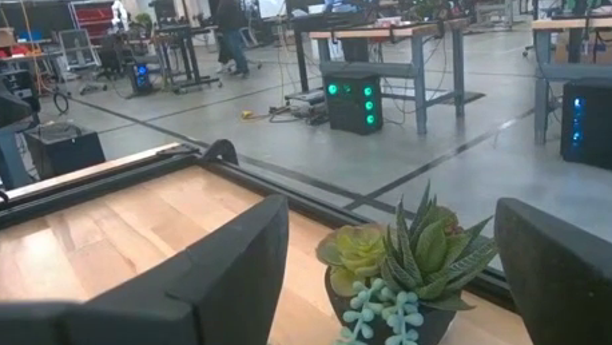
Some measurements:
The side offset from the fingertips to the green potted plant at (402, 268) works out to 2.4 centimeters right.
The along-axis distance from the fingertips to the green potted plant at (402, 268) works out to 14.7 centimeters.
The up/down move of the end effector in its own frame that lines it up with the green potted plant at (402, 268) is 11.6 centimeters down.
